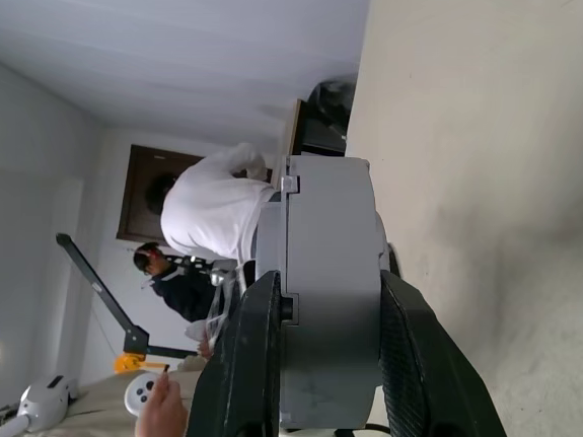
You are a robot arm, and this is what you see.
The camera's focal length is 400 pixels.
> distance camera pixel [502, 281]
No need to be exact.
About 22 cm
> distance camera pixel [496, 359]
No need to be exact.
About 22 cm
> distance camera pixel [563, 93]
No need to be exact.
About 20 cm
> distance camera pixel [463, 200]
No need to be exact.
About 27 cm
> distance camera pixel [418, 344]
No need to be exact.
About 7 cm
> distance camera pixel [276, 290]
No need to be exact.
About 9 cm
